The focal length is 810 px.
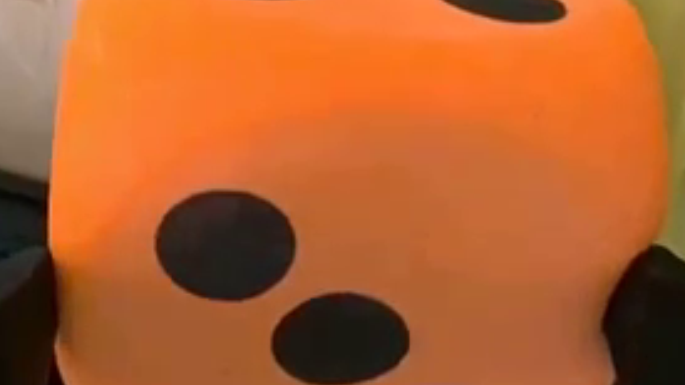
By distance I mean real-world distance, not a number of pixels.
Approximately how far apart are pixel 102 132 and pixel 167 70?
11 mm

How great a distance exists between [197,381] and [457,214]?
0.039 m

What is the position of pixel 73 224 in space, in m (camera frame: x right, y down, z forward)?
(-0.033, 0.004, 0.095)

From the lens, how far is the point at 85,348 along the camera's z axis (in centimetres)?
10.1

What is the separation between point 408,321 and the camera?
0.329 feet

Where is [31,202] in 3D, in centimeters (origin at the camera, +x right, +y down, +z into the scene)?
(-7.0, 0.2, 17.5)

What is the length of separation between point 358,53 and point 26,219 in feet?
0.364

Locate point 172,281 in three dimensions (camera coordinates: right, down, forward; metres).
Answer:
(-0.021, 0.011, 0.095)

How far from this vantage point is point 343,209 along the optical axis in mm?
92

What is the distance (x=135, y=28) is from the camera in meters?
0.091

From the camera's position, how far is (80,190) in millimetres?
94

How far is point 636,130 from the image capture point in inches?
3.89

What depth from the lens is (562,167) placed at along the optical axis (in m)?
0.094

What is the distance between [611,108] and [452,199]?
22 millimetres

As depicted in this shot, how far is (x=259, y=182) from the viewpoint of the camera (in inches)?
3.54

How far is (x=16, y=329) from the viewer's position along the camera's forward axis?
0.090 m

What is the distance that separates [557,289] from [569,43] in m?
0.030
